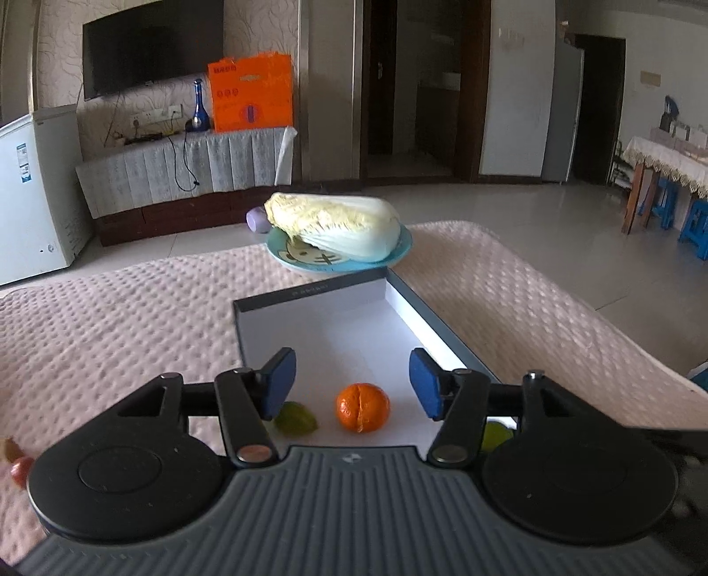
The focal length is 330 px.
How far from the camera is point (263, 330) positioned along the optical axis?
320 mm

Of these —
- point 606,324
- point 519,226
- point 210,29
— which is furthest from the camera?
point 519,226

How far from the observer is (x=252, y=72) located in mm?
1291

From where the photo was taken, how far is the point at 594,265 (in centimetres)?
154.2

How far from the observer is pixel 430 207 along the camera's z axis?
2.055m

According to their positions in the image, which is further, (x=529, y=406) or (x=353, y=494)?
(x=529, y=406)

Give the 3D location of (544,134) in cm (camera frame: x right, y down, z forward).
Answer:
(172.4, -128.3, 240.6)

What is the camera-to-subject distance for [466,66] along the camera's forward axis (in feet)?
6.900

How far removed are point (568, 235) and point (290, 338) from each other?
7.053 ft

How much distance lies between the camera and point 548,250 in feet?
5.421

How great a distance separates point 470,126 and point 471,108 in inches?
6.05

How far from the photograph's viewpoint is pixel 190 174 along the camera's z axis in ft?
4.828

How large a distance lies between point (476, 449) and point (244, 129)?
67.50 inches

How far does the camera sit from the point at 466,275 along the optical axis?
436mm

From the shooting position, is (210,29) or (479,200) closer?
(210,29)

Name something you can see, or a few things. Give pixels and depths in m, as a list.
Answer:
- cabbage (336, 223): 0.422 m
- small green fruit (296, 418): 0.225 m
- orange (363, 407): 0.226 m
- open grey-rimmed box (309, 290): 0.344 m
- blue plate (400, 252): 0.431 m
- pink dotted cloth (110, 328): 0.324 m

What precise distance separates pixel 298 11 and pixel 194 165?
114.3 cm

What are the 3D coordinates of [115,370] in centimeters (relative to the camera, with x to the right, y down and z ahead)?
(-24.9, 9.7, 27.1)
